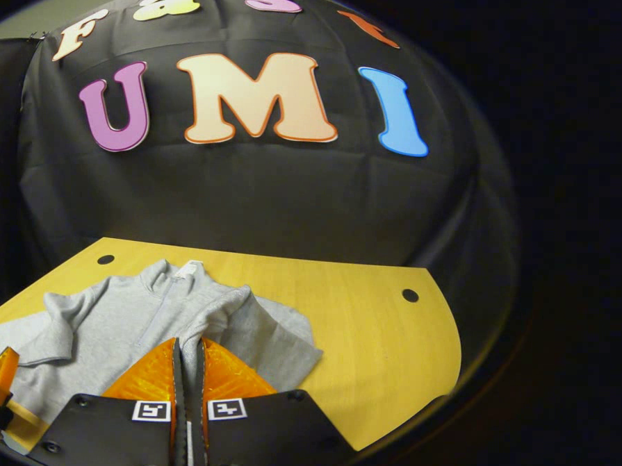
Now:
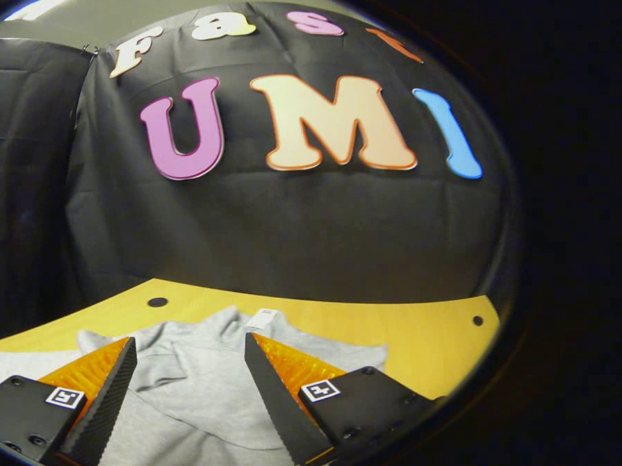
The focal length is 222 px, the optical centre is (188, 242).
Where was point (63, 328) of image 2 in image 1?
[32, 295]
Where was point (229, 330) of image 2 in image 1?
[159, 281]
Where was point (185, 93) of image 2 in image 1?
[116, 76]
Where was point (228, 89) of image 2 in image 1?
[157, 70]
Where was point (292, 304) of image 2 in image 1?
[217, 256]
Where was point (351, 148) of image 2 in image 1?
[265, 122]
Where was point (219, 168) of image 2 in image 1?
[147, 141]
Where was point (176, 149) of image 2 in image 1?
[110, 125]
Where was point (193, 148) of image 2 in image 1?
[124, 125]
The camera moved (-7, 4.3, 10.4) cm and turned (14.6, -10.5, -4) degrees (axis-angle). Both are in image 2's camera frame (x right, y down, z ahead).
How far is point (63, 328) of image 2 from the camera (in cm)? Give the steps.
Same point in image 1: (32, 295)
Lens distortion: too large to triangulate
Estimated depth ≈ 43.1 cm
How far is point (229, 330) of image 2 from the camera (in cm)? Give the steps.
Same point in image 1: (159, 281)
Lens distortion: too large to triangulate
Estimated depth ≈ 39.4 cm
